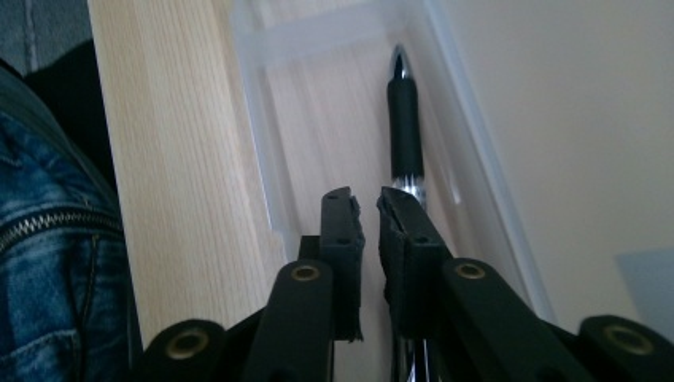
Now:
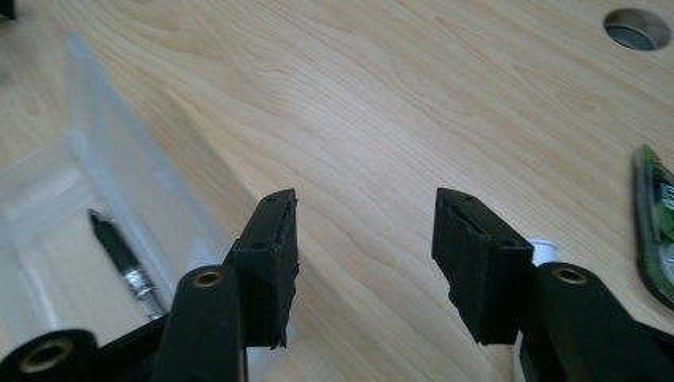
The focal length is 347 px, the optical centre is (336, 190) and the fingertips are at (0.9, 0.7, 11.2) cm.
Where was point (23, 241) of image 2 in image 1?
[276, 60]
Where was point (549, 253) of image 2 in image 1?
out of view
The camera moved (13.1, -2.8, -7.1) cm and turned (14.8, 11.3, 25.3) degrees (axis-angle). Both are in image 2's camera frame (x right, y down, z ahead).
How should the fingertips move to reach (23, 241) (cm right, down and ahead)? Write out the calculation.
In image 1: (276, 60)
Lens distortion: small
Without the rotation = (276, 60) rotated by (-14.8, -11.3, -25.3) degrees = (176, 200)
Parallax in x = 176 - 23 = 153 px
Pixels from centre = 176 - 336 = -160 px
Depth = (focal length * move right - pixels from centre * move ahead) / parallax = (347 * 13.1 - (-160) * (-7.1)) / 153 = (4545.7 - 1136) / 153 = 3409.7 / 153 = 22.3 cm
Right of the camera ~ -20.4 cm
Down from the camera ~ 3.3 cm
Offset = (right, down, depth) - fingertips = (-20.4, 3.3, 22.3) - (0.9, 0.7, 11.2) = (-21.3, 2.6, 11.1) cm
Between the fingers? no
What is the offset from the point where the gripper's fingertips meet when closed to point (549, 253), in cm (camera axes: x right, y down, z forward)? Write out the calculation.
In image 1: out of view, so can't triangulate
Depth ~ 17.6 cm
Right of the camera = (x - centre x) * depth / focal length = (549 - 336) * 17.6 / 347 = 10.8 cm
Down from the camera = (y - centre y) * depth / focal length = (253 - 190) * 17.6 / 347 = 3.2 cm
Offset = (right, down, depth) - fingertips = (10.8, 3.2, 17.6) - (0.9, 0.7, 11.2) = (9.9, 2.5, 6.4) cm
Between the fingers? no
